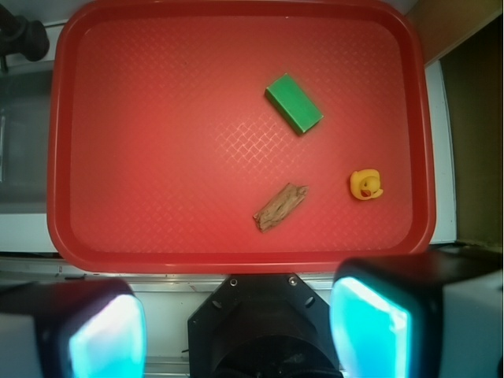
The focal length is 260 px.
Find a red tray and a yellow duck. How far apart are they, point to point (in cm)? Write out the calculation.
Red tray: pixel (157, 142), depth ≈ 27.2 cm
Yellow duck: pixel (365, 185), depth ≈ 26.5 cm
Difference in the image plane ≈ 22.1 cm
Depth difference = 27.2 - 26.5 = 0.7 cm
Straight-line distance = √(difference in the image plane² + depth difference²) = √(22.1² + 0.7²) = 22.1 cm
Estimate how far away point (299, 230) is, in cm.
27.5
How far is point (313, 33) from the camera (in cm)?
28.9
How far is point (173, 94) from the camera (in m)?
0.276
